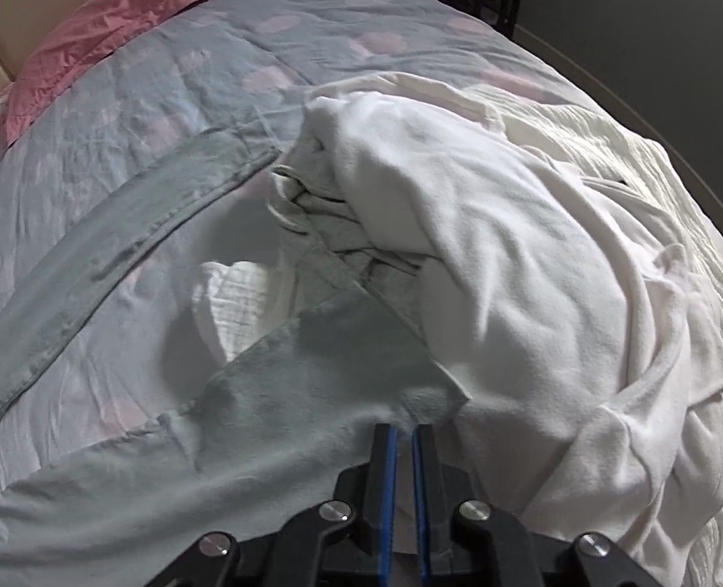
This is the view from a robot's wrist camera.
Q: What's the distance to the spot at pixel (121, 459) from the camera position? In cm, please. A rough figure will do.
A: about 27 centimetres
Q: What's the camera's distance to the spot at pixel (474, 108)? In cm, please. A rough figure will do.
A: about 30 centimetres
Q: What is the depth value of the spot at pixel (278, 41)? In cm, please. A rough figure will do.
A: about 48 centimetres
